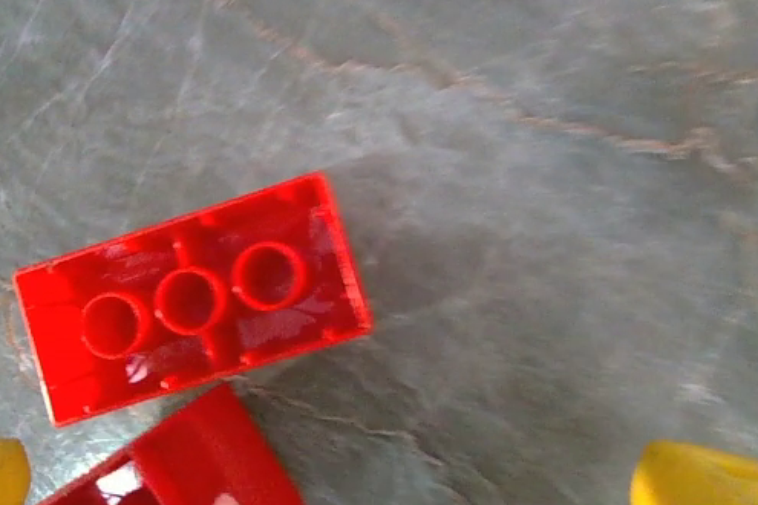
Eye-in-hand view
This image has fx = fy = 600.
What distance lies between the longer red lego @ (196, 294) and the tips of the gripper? 4.4cm in a straight line.
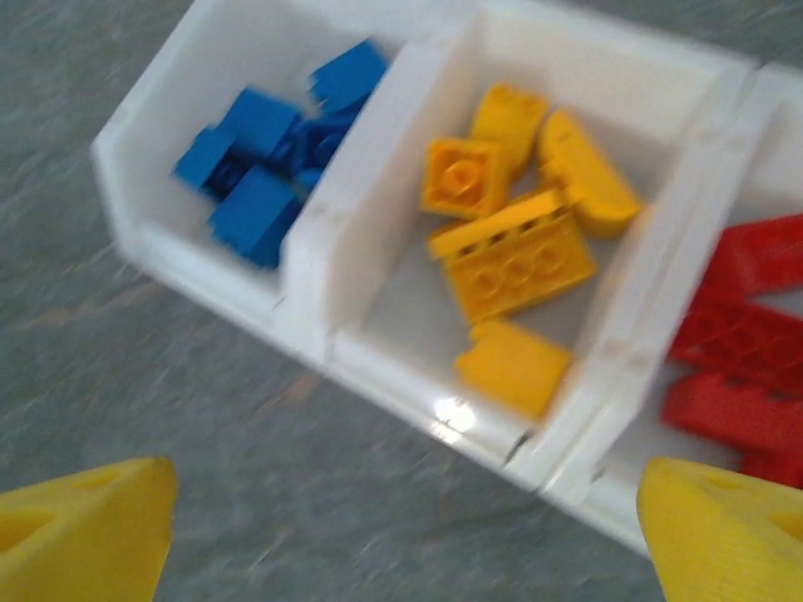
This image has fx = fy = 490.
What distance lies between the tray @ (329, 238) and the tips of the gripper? 11.6cm in a straight line.
